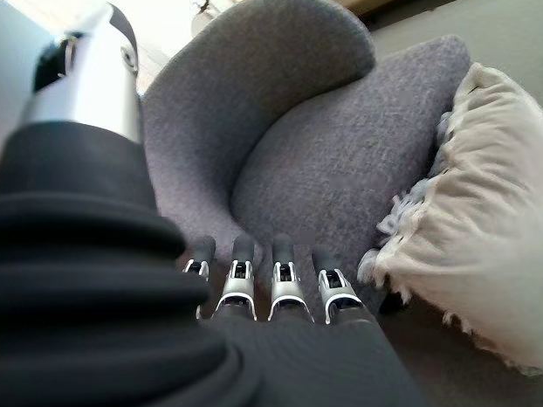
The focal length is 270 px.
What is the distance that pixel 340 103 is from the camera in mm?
694

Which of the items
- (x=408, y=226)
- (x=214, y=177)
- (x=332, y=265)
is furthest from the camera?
(x=214, y=177)

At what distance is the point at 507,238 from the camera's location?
0.410 meters

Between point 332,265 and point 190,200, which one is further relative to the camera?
point 190,200

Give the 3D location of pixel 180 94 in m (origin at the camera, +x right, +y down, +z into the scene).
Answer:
(-0.314, -0.374, 0.894)

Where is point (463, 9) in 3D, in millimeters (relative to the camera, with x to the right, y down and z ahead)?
(814, -833, 1190)

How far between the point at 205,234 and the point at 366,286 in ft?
1.061

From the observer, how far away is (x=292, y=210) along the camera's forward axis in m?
0.620

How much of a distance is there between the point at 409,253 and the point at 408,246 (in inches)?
0.45

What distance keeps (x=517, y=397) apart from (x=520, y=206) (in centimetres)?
41.0

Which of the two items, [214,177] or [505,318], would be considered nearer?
[505,318]

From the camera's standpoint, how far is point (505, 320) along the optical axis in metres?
0.470

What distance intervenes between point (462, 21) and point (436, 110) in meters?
0.980

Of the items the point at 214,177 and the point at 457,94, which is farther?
the point at 214,177

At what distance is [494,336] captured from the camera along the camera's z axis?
0.516 metres

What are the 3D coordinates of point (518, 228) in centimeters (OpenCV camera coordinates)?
(33.9, 3.2, 41.2)

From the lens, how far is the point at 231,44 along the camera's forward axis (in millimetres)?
815

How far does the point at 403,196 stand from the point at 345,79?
1.297 feet

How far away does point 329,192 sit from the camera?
0.560 meters

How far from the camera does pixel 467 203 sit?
42.9cm

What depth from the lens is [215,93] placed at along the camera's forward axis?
0.907 metres

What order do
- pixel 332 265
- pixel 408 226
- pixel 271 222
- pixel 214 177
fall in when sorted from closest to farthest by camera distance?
pixel 332 265
pixel 408 226
pixel 271 222
pixel 214 177

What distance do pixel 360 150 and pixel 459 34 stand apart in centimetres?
100.2
